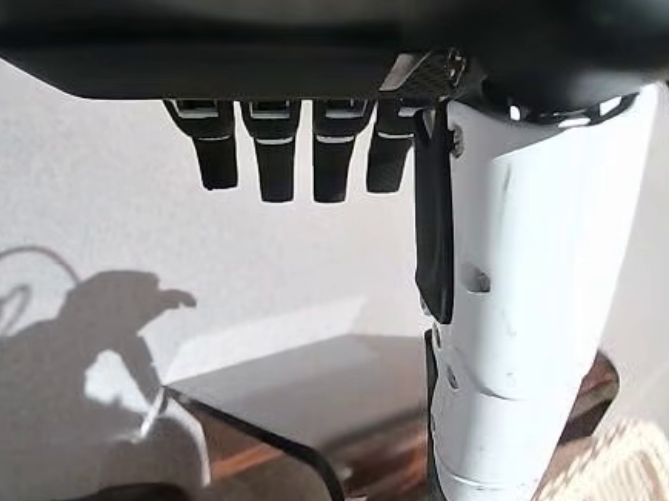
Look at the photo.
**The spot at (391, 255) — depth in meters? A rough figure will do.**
Estimated at 0.83 metres.

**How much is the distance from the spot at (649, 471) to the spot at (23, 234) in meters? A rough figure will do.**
It's about 0.63 metres.

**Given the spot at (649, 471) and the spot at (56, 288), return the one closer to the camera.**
The spot at (649, 471), it seems.

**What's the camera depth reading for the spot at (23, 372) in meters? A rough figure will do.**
I'd estimate 0.53 metres.

